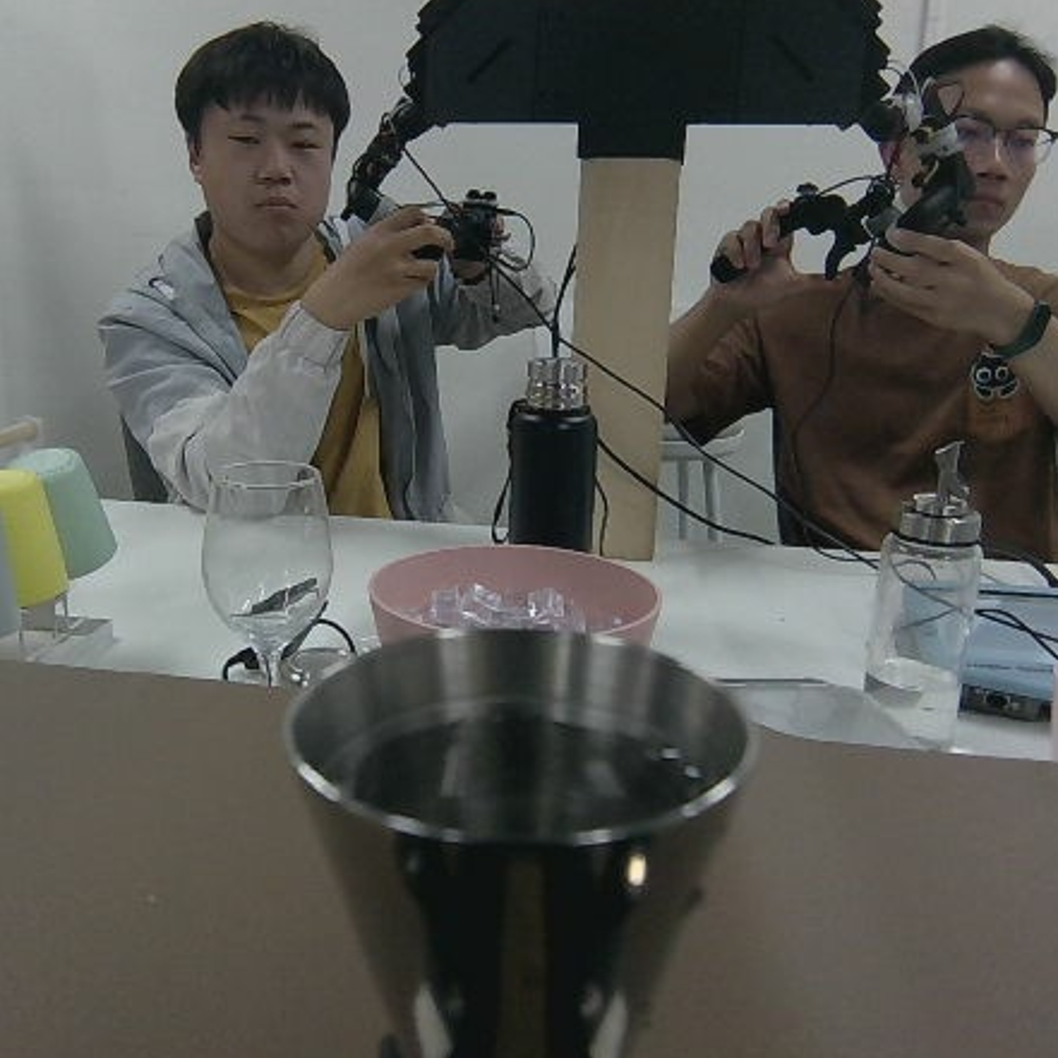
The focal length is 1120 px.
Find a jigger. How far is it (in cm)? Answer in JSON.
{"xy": [529, 852], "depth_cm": 16.8}
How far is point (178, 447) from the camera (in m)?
1.284
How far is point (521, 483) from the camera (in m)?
0.912
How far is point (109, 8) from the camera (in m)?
2.384
